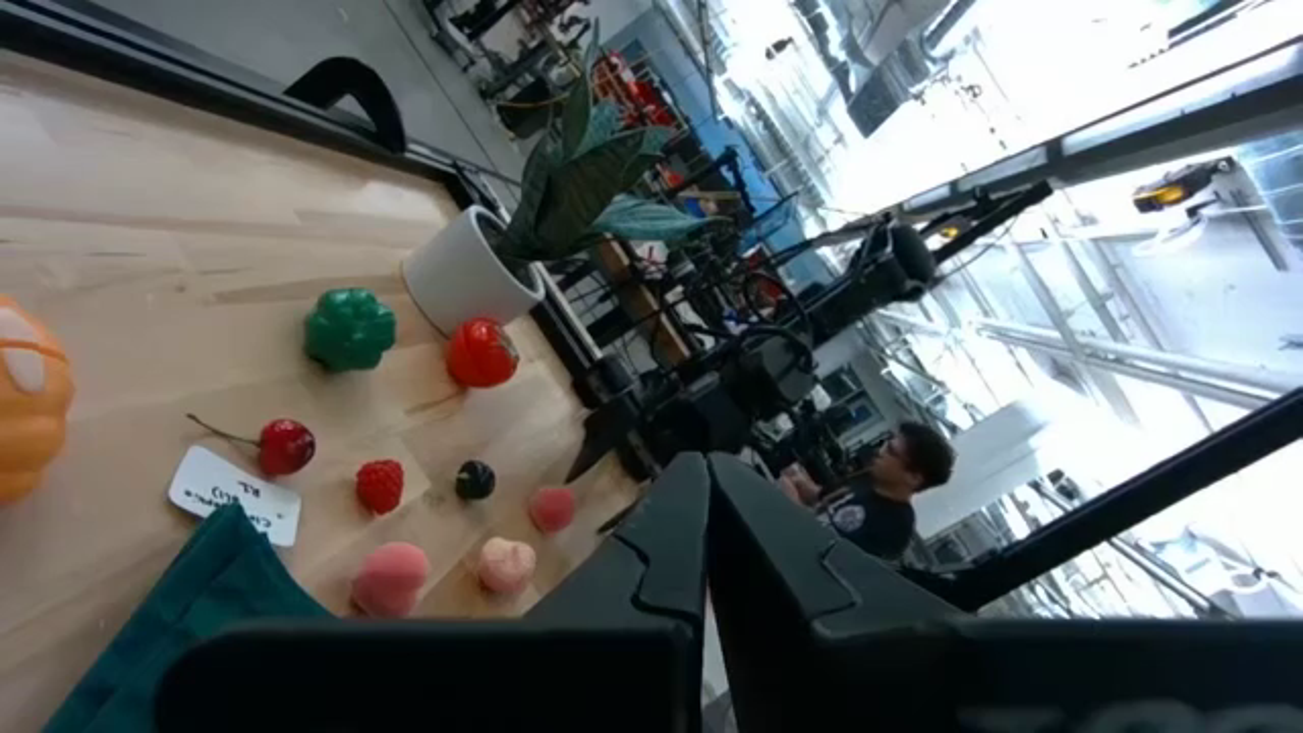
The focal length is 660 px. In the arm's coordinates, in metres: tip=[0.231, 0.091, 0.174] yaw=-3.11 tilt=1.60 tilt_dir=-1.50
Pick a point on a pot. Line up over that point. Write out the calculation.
Pot: at (463, 286)
Spot straight below the gripper: below the picture
Gap right in the picture ≈ -0.061 m
Gap up in the picture ≈ 0.415 m
Picture right, in the arm's axes = (cos(yaw), sin(yaw)) = (cos(-3.11), sin(-3.11)) = (-1.000, -0.032)
Picture up, in the arm's axes = (-sin(yaw), cos(yaw)) = (0.032, -1.000)
Move = gap right × picture right + gap up × picture up = -0.061 × (-1.000, -0.032) + 0.415 × (0.032, -1.000) = (0.074, -0.413) m
Goal = tip + move = (0.231, 0.091) + (0.074, -0.413) = (0.305, -0.322) m
Length of the move = √(0.074² + (-0.413)²) = 0.420 m
Lined up before the move (within 0.02 m)? 0.420 ≥ 0.02, so no
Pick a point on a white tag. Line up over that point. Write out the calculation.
White tag: at (210, 485)
Spot straight below the gripper: below the picture
Gap right in the picture ≈ -0.051 m
Gap up in the picture ≈ 0.136 m
Picture right, in the arm's axes = (cos(yaw), sin(yaw)) = (cos(-3.11), sin(-3.11)) = (-1.000, -0.032)
Picture up, in the arm's axes = (-sin(yaw), cos(yaw)) = (0.032, -1.000)
Move = gap right × picture right + gap up × picture up = -0.051 × (-1.000, -0.032) + 0.136 × (0.032, -1.000) = (0.055, -0.134) m
Goal = tip + move = (0.231, 0.091) + (0.055, -0.134) = (0.286, -0.043) m
Length of the move = √(0.055² + (-0.134)²) = 0.145 m
Lined up before the move (within 0.02 m)? 0.145 ≥ 0.02, so no
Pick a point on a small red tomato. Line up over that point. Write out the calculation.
Small red tomato: at (481, 353)
Spot straight below the gripper: below the picture
Gap right in the picture ≈ -0.013 m
Gap up in the picture ≈ 0.378 m
Picture right, in the arm's axes = (cos(yaw), sin(yaw)) = (cos(-3.11), sin(-3.11)) = (-1.000, -0.032)
Picture up, in the arm's axes = (-sin(yaw), cos(yaw)) = (0.032, -1.000)
Move = gap right × picture right + gap up × picture up = -0.013 × (-1.000, -0.032) + 0.378 × (0.032, -1.000) = (0.025, -0.378) m
Goal = tip + move = (0.231, 0.091) + (0.025, -0.378) = (0.256, -0.287) m
Length of the move = √(0.025² + (-0.378)²) = 0.379 m
Lined up before the move (within 0.02 m)? 0.379 ≥ 0.02, so no
